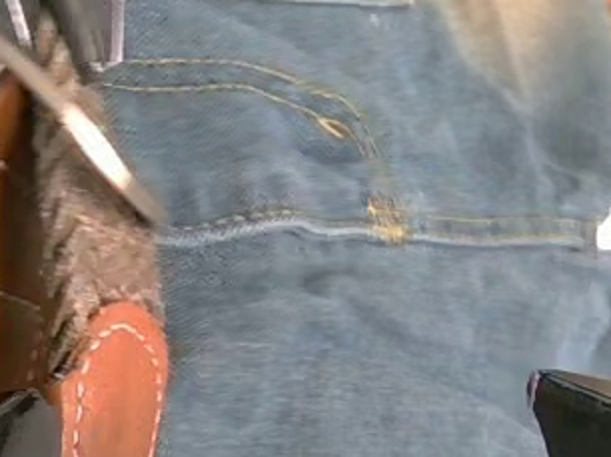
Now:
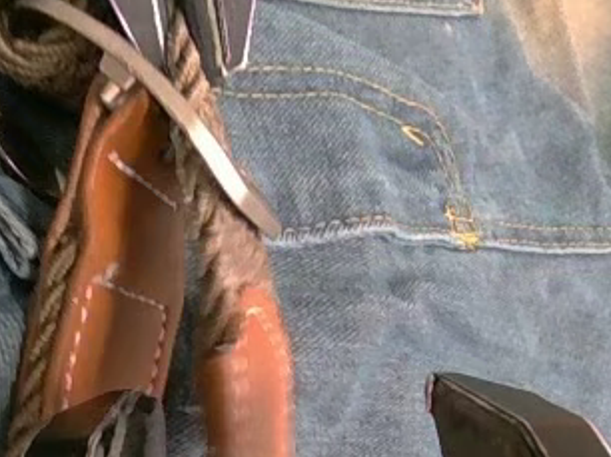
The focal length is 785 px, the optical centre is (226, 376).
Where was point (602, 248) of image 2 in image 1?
[538, 239]
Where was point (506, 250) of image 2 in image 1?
[435, 243]
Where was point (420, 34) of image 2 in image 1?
[342, 25]
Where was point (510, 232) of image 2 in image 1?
[440, 225]
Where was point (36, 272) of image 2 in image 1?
out of view
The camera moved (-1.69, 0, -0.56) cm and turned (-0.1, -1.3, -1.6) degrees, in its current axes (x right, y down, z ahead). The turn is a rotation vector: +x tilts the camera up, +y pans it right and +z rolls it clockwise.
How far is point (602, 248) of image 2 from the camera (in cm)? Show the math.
Same point in image 1: (538, 239)
Lens distortion: small
With the camera's turn undone = (538, 239) rotated by (0.1, 1.3, 1.6) degrees = (563, 245)
Shift in x = 563 - 602 = -39 px
Pixels from centre = 563 - 226 = 337 px
Depth = (focal length * move right - pixels from centre * move ahead) / shift = (785 * (-1.69) - 337 * (-0.56)) / (-39) = (-1326.65 - (-188.72)) / (-39) = -1137.93 / (-39) = 29.2 cm
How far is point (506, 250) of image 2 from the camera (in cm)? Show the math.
Same point in image 1: (435, 243)
Lens distortion: small
With the camera's turn undone = (435, 243) rotated by (0.1, 1.3, 1.6) degrees = (458, 247)
Shift in x = 458 - 506 = -48 px
Pixels from centre = 458 - 226 = 232 px
Depth = (focal length * move right - pixels from centre * move ahead) / shift = (785 * (-1.69) - 232 * (-0.56)) / (-48) = (-1326.65 - (-129.92)) / (-48) = -1196.73 / (-48) = 24.9 cm
